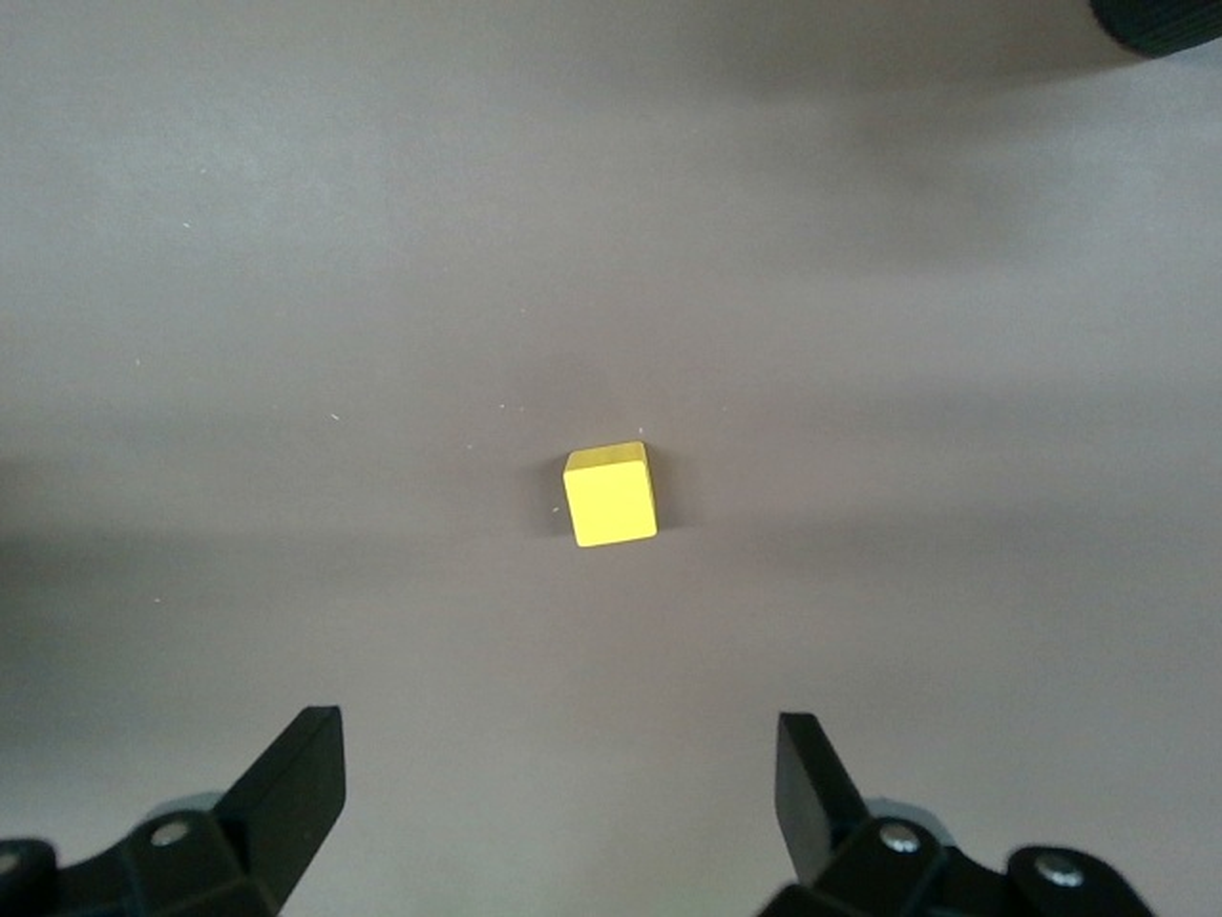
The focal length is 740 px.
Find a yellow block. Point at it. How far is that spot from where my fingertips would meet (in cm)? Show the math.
Where the fingertips would meet: pixel (567, 730), depth ≈ 16.4 cm
Yellow block: pixel (608, 488), depth ≈ 44.0 cm
Forward = object depth - fingertip depth = 44.0 - 16.4 = 27.6 cm
Right of the fingertips ≈ 0.6 cm
Down from the fingertips ≈ -4.4 cm
Total distance = sqrt(forward^2 + right^2 + down^2) = sqrt(27.6^2 + 0.6^2 + (-4.4)^2) = 28.0 cm
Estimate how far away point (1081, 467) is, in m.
0.487
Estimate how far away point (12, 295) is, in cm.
46.6
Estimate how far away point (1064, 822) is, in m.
0.565
